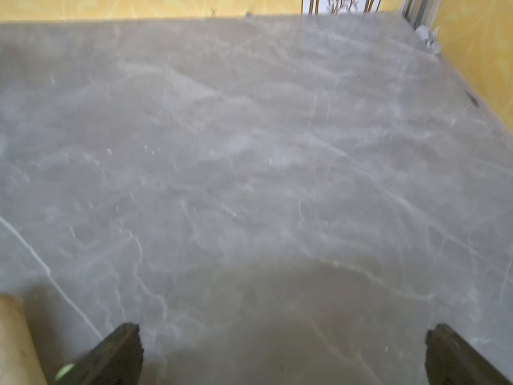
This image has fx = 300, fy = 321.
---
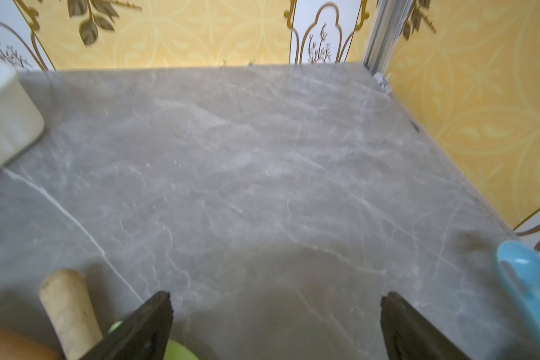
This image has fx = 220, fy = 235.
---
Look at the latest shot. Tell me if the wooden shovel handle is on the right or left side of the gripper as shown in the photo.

left

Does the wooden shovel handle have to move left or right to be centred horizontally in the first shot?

right

